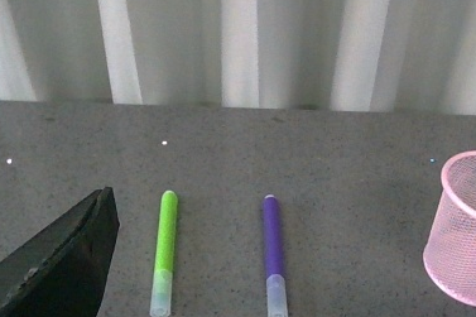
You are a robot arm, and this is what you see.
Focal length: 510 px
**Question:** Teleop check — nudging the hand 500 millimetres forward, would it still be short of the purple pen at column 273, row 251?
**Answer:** nope

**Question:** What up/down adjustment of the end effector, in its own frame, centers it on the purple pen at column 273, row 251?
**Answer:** 262 millimetres down

